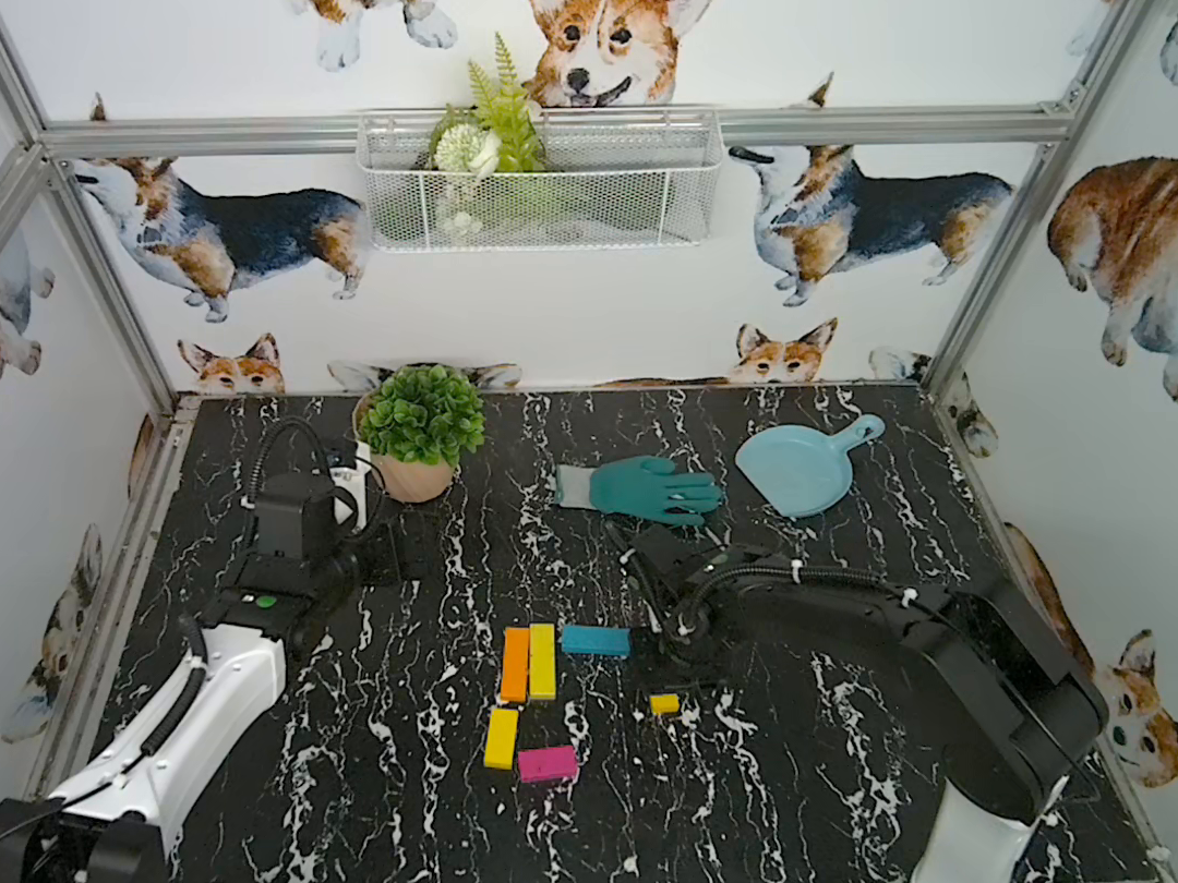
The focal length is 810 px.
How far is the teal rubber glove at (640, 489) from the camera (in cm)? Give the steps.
True span ≈ 22.9 cm
Opposite edges: (555, 483), (724, 495)
Span in pixels = √((724 - 555)² + (495 - 483)²) = 169 px
Depth = focal length · true span / span in pixels = 810 · 22.9 / 169 = 109.8 cm
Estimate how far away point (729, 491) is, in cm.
111.9
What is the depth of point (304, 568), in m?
0.659
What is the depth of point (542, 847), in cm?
82.7
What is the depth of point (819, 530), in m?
1.078
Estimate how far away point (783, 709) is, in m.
0.922
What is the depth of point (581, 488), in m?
1.116
